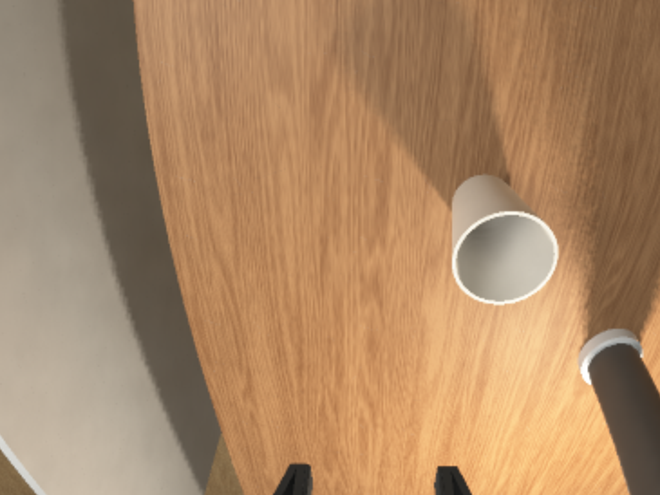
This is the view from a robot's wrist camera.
> Tell me the distance between the camera and the surface at (570, 358). (Unit: inches)
About 22.2 in.
> Let me know the depth of the surface at (512, 360). (Unit: inches)
About 22.5 in.
> Out of the cup located at (499, 244) and the surface at (452, 37), which one is the farther away?
The cup located at (499, 244).
> What depth would a depth sensor at the camera report for the surface at (505, 168)? (Unit: inches)
About 17.6 in.
> Which is closer: the surface at (559, 308), the surface at (570, 168)?
The surface at (570, 168).
> Depth to the surface at (131, 11), please. (Unit: inches)
About 27.3 in.
